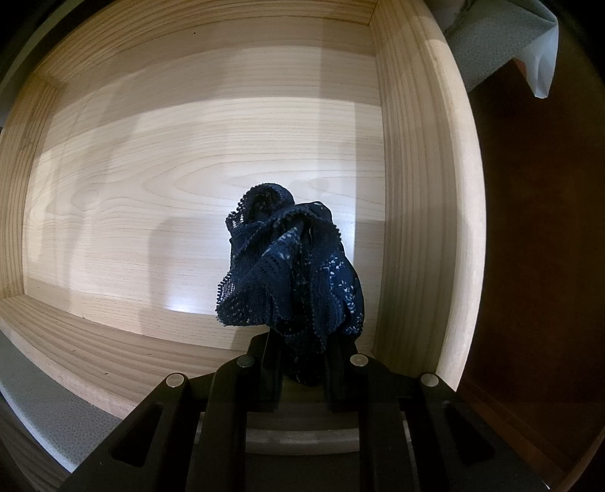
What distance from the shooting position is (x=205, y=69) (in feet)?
0.458

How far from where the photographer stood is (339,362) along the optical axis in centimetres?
7.6

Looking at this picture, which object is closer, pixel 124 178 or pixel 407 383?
pixel 407 383

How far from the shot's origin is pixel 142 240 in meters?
0.149

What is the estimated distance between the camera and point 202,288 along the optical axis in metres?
0.155

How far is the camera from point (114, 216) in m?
0.146

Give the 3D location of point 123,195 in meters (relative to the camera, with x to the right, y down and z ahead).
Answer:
(-0.146, -0.052, 0.145)

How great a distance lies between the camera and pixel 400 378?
0.068 m

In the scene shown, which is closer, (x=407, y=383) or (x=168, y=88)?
(x=407, y=383)

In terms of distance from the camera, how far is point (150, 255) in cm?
15.1

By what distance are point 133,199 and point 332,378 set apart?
18.5 centimetres

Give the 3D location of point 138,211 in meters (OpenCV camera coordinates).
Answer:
(-0.126, -0.037, 0.147)

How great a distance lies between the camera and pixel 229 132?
0.147 metres

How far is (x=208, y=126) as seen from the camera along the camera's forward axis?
145 mm

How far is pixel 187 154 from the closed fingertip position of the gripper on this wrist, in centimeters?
14.3

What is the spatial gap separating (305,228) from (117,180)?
0.177 m

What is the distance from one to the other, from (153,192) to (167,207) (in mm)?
19

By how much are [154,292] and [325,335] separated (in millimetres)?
140

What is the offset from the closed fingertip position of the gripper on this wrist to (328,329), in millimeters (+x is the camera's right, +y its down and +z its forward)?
(9, -10, -44)

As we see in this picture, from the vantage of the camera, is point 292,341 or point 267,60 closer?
point 292,341

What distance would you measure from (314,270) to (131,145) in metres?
0.189

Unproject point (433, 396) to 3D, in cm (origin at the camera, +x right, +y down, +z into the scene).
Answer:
(4.2, 4.3, 5.5)

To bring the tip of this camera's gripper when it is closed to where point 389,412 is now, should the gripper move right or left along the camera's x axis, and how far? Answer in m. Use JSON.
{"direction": "right", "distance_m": 0.023}
